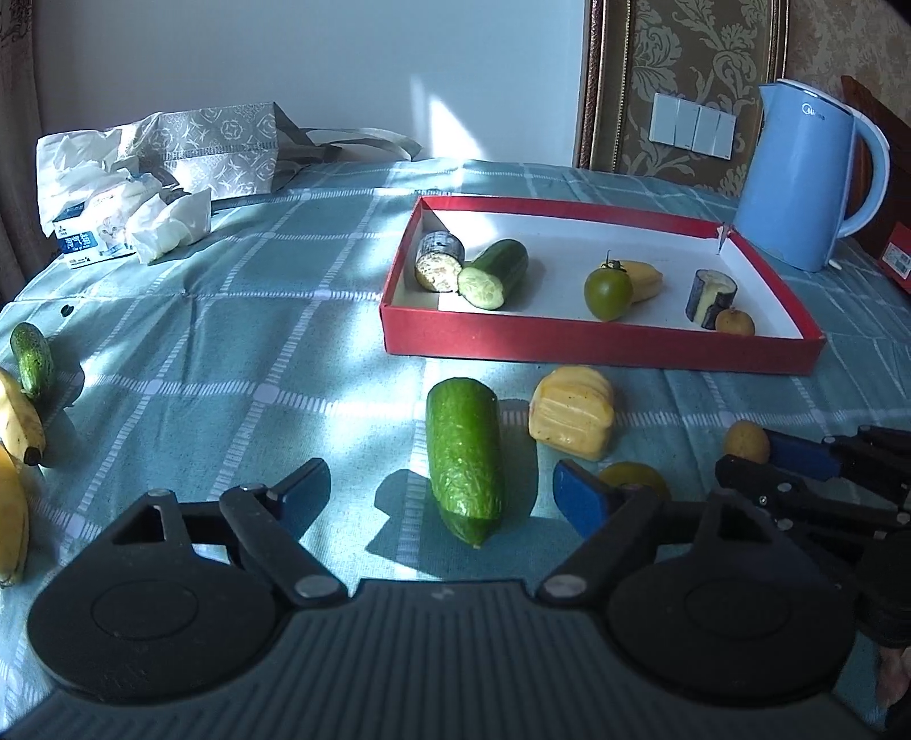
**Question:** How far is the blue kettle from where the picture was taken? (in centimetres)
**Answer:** 36.5 cm

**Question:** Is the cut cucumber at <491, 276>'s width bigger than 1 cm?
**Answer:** Yes

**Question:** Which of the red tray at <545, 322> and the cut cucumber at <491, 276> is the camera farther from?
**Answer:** The cut cucumber

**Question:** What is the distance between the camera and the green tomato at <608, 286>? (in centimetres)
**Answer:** 25.5 cm

